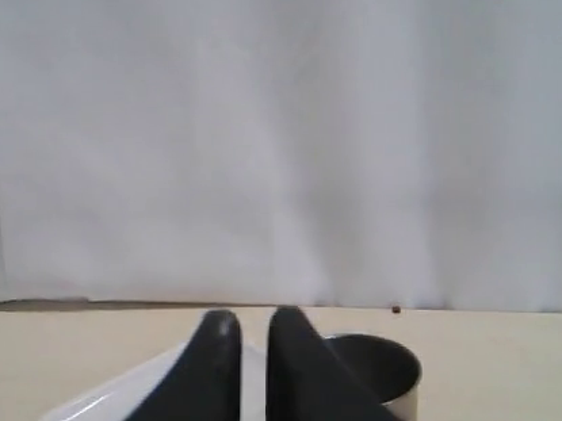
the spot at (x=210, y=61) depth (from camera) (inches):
23.7
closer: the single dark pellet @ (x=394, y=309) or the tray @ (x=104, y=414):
tray
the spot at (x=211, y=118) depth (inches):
24.4
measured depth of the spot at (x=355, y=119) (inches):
23.9
